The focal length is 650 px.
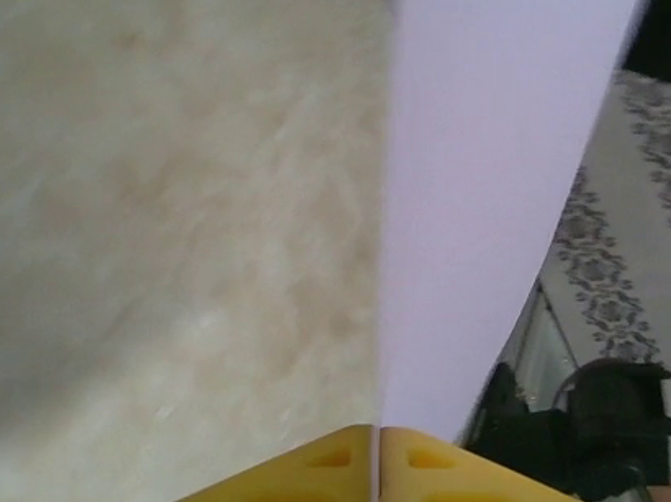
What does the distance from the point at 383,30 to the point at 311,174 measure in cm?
25.5

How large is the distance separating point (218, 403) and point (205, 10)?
0.787 feet

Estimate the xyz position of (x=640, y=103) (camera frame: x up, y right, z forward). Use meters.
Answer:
(0.158, 0.328, 0.666)

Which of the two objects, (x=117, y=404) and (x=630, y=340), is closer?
(x=117, y=404)

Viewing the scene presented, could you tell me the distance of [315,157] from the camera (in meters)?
0.457

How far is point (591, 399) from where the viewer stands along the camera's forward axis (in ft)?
1.572

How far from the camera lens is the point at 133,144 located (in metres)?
0.324

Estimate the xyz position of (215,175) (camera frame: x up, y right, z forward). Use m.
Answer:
(0.042, -0.067, 0.366)

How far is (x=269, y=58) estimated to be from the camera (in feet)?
1.460

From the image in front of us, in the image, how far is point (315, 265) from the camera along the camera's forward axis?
0.419 m

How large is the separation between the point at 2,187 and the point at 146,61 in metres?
0.119

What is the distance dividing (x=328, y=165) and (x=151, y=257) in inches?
7.41

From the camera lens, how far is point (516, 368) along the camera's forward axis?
646 millimetres

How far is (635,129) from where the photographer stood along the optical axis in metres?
0.678

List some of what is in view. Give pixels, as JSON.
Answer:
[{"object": "paper", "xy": [516, 72]}]

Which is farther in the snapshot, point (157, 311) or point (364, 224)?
point (364, 224)

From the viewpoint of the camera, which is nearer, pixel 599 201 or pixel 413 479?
pixel 413 479

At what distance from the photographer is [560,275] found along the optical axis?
2.583ft
